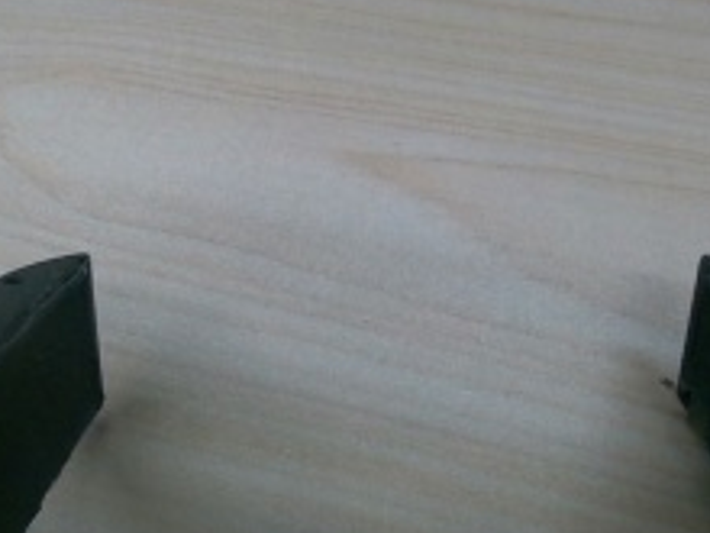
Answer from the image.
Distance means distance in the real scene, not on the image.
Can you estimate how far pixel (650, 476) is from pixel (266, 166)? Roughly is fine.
Around 3 in.
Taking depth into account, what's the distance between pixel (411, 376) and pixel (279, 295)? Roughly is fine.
Around 1 in.
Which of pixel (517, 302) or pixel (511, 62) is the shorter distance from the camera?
Pixel (517, 302).
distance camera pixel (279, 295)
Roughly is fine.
Around 4 in.
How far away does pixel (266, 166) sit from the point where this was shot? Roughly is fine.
Around 5 in.
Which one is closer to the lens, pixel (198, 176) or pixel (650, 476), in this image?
Pixel (650, 476).
